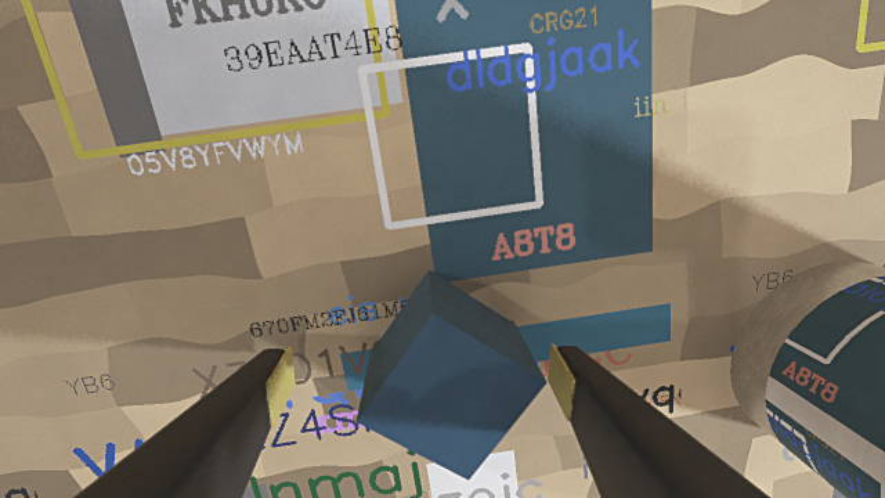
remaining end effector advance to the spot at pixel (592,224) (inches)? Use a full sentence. The gripper's remaining advance to be level with the spot at pixel (592,224) is 0.6 in.
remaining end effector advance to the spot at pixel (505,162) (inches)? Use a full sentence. The gripper's remaining advance to be level with the spot at pixel (505,162) is 0.6 in.
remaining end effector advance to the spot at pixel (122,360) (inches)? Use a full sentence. The gripper's remaining advance to be level with the spot at pixel (122,360) is 0.4 in.
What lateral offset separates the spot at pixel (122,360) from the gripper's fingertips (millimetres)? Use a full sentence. With respect to the gripper tips, the lateral displacement of the spot at pixel (122,360) is 93 mm left.
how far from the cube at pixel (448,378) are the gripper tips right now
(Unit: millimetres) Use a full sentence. The distance from the fingertips to the cube at pixel (448,378) is 23 mm.
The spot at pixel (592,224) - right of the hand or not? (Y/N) Y
